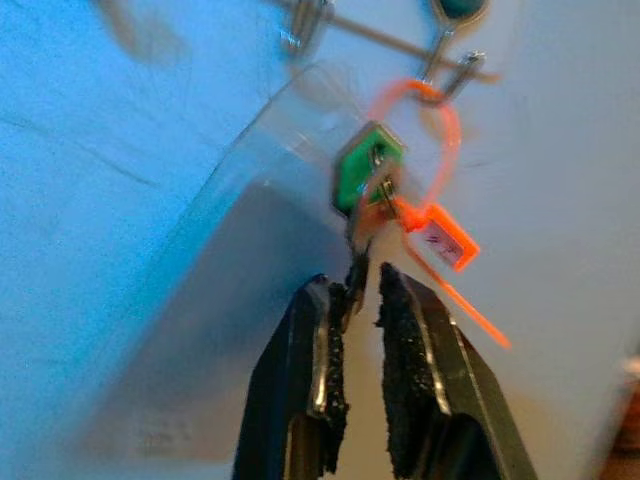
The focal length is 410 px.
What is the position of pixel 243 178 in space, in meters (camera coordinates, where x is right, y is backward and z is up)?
(-0.019, -0.103, 0.014)

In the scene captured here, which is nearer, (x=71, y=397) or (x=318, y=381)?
(x=318, y=381)

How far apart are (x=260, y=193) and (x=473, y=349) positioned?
2.43 inches

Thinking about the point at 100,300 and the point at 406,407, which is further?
the point at 100,300

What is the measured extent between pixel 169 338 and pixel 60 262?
3.1 cm

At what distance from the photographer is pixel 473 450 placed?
0.065 m

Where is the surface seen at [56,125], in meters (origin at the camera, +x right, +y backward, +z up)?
(-0.059, -0.091, 0.025)

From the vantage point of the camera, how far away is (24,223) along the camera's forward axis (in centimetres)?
9.1

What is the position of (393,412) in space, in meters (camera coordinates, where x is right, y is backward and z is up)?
(0.015, -0.082, -0.036)

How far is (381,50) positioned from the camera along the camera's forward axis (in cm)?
10.7

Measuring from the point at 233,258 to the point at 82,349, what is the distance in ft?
0.137

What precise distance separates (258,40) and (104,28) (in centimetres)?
3.4

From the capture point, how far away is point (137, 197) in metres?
0.098

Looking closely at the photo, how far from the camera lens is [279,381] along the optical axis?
7.3 centimetres

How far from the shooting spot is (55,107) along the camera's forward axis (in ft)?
0.295

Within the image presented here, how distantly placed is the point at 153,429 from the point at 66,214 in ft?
0.192

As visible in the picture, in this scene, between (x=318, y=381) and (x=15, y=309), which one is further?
(x=15, y=309)

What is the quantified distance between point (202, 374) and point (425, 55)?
0.344ft

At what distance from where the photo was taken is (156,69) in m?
0.094

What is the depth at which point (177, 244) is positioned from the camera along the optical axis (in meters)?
0.100

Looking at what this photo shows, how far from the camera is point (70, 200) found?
9.4 centimetres
